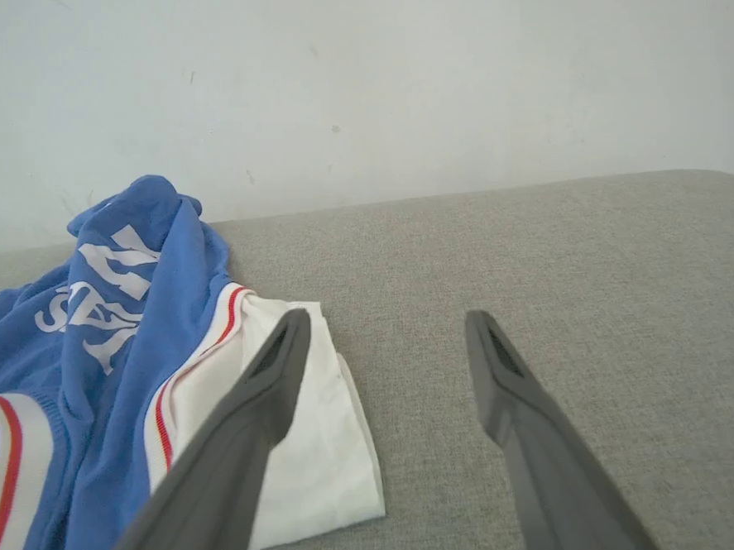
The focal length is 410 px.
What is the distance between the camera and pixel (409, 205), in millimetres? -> About 415 mm.
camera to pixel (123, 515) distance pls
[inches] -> Roughly 6.5 in from the viewpoint.
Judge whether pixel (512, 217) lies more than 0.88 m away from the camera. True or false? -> False.
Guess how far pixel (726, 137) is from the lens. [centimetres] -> Somewhere near 50.1 cm.
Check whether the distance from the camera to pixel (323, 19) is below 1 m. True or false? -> True.
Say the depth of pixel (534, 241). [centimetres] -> About 32.0 cm.
